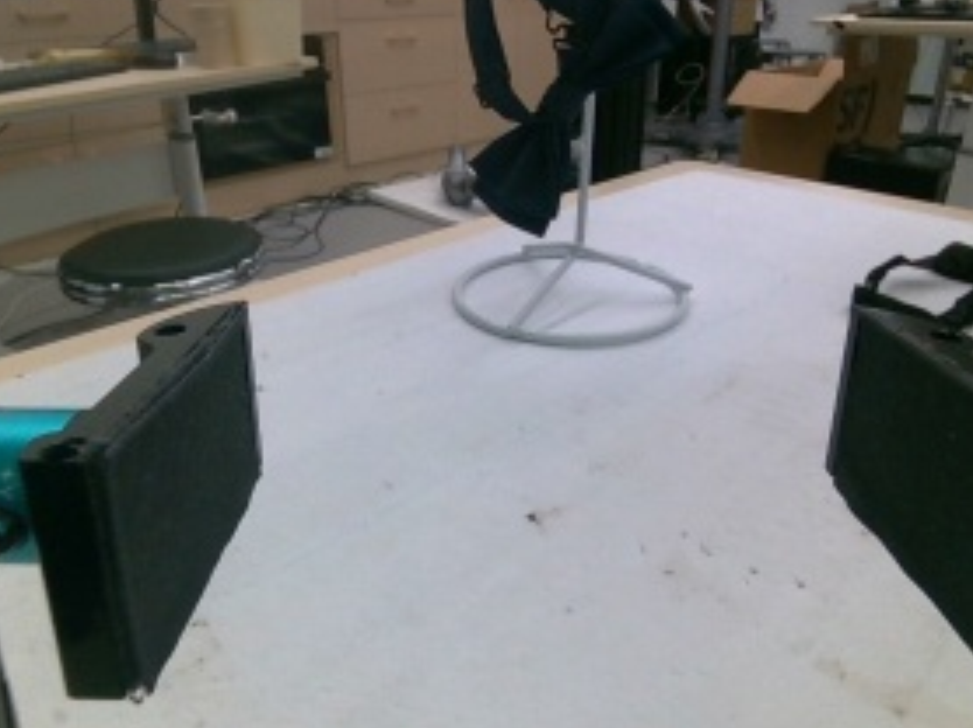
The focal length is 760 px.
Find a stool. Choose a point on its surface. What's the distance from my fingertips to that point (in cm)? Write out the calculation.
Where the fingertips would meet: at (539, 353), depth: about 11.2 cm
Stool: at (162, 260), depth: about 114.1 cm
Forward = object depth - fingertip depth = 114.1 - 11.2 = 102.9 cm
Right of the fingertips: about -46.8 cm
Down from the fingertips: about -7.8 cm
Distance = sqrt(forward^2 + right^2 + down^2) = sqrt(102.9^2 + (-46.8)^2 + (-7.8)^2) = 113.3 cm
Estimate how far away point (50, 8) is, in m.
2.181
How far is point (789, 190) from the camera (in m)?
0.653
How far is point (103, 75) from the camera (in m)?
1.471
